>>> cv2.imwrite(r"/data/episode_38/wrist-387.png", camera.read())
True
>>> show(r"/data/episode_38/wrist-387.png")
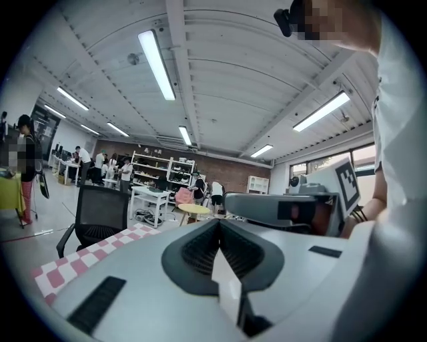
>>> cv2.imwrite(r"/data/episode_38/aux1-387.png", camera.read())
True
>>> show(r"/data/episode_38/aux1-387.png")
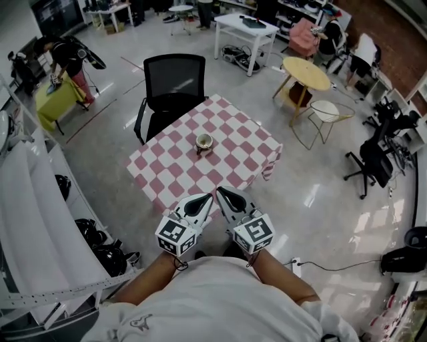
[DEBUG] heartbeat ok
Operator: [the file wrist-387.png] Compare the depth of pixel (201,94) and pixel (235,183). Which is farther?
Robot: pixel (235,183)
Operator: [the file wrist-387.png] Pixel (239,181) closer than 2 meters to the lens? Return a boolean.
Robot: False
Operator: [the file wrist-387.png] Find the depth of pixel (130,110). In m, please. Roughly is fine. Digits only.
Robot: 2.3
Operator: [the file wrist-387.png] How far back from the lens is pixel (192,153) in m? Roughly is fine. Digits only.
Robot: 4.6
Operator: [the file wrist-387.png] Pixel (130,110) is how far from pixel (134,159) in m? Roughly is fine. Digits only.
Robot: 2.4
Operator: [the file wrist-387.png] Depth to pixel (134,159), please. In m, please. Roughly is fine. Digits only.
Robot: 4.0
